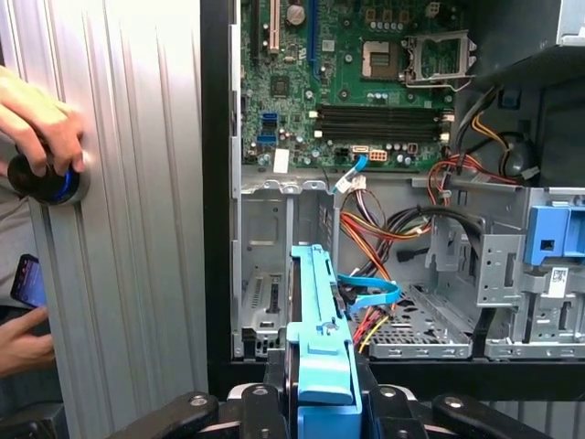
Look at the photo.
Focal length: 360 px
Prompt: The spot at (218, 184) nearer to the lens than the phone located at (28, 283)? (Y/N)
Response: Y.

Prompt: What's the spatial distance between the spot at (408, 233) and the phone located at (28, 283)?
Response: 60.6 centimeters.

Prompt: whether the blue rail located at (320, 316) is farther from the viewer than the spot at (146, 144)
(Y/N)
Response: N.

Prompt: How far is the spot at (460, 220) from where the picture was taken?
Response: 35.7 centimeters.

